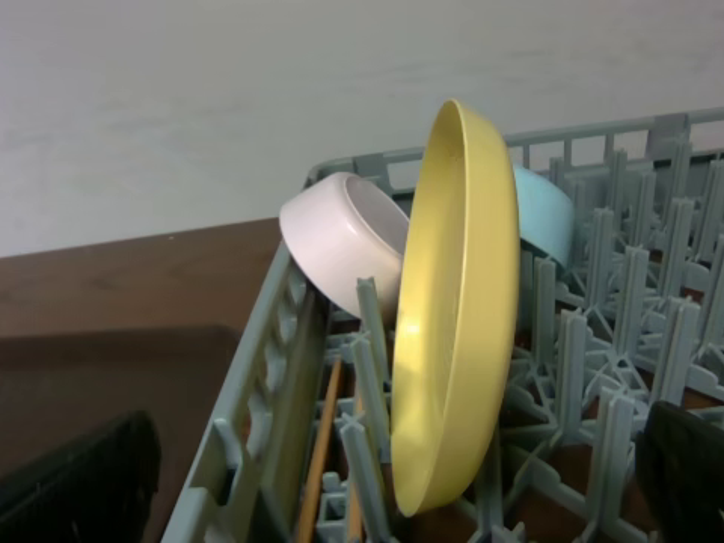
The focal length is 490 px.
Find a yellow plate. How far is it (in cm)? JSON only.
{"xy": [480, 314], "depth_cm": 14.4}
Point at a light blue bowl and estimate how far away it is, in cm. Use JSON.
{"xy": [543, 202], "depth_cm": 33.2}
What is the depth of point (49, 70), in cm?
52.5
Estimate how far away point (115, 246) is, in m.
0.617
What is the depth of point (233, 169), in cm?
59.1
